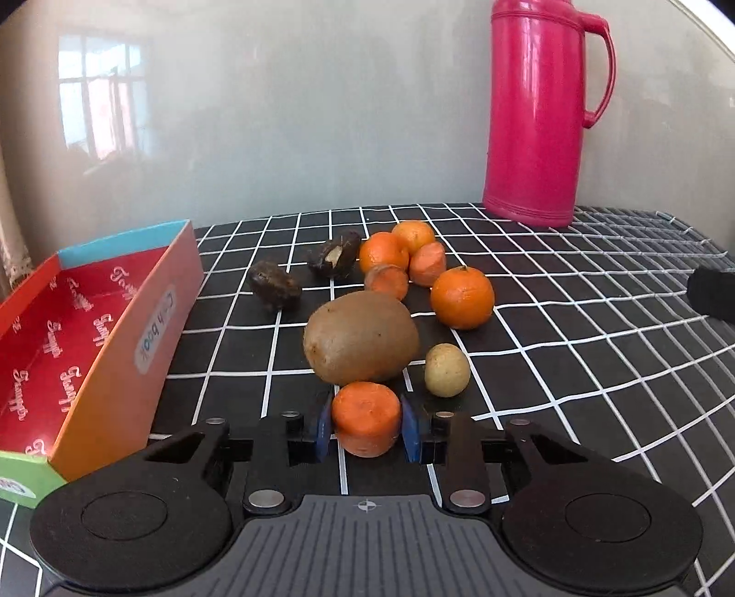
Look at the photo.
- Please estimate how far the white grid near (x=574, y=344) lies from the brown kiwi near (x=361, y=337).
A: 3.6 cm
B: 7.4 cm
C: 15.3 cm
- C
- Depth check: is the surface at (x=620, y=137) in front of the small yellowish-green round fruit near (x=447, y=370) from the camera's point of view?
A: Yes
B: No
- B
- Looking at this photo, what's the depth of the pink thermos jug near (x=538, y=115)?
A: 68.9 cm
B: 31.9 cm
- B
